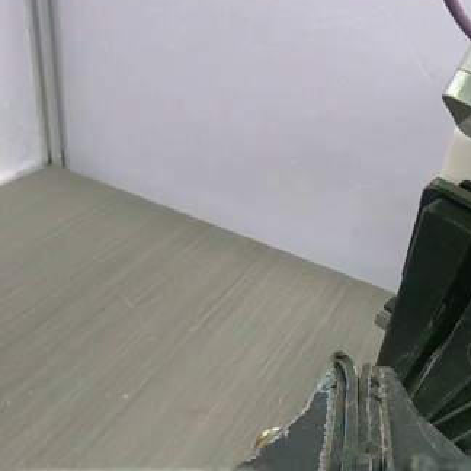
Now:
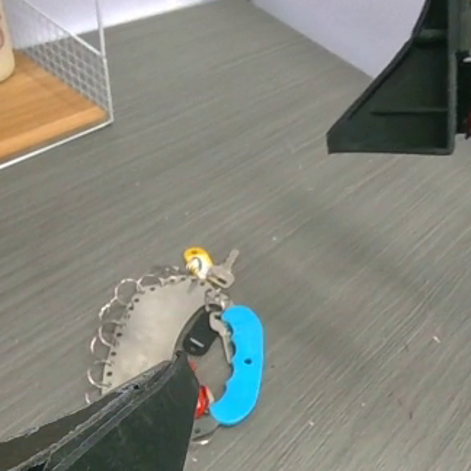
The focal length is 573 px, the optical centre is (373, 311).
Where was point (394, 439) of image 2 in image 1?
out of view
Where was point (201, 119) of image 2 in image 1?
[31, 295]
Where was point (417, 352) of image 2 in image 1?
hidden
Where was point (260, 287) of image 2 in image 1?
[119, 447]
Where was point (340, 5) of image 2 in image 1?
[153, 160]
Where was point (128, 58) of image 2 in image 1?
out of view
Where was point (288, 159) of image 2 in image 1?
[127, 314]
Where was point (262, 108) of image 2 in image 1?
[92, 270]
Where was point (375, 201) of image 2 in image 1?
[218, 335]
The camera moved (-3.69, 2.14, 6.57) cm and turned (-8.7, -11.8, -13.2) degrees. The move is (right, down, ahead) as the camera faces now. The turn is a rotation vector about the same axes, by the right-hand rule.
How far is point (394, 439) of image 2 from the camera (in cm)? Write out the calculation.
Same point in image 1: out of view, so can't triangulate
Depth ~ 47.1 cm
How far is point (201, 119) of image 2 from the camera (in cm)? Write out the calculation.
Same point in image 1: (31, 295)
Lens distortion: small
Corrected for the turn = (31, 295) rotated by (8.7, 11.8, 13.2) degrees = (190, 153)
Shift in y = 153 - 119 = 34 px
Pixels from centre = 153 - 311 = -158 px
Depth = (focal length * move down - pixels from centre * move ahead) / shift = (573 * 2.14 - (-158) * 6.57) / 34 = (1226.22 - (-1038.06)) / 34 = 2264.28 / 34 = 66.6 cm
